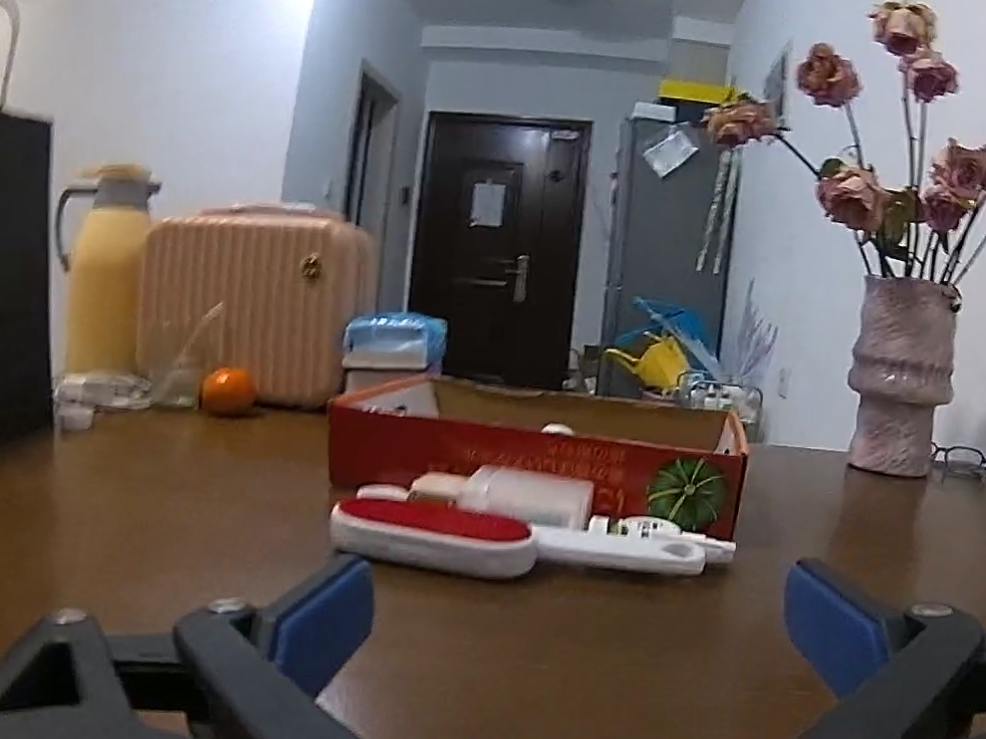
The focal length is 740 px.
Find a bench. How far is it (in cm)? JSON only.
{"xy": [601, 661], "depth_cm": 34.5}
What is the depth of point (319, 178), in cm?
333.2
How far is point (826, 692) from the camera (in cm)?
32.4
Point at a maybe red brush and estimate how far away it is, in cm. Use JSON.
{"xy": [436, 537], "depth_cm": 42.6}
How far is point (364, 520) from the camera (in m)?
0.434
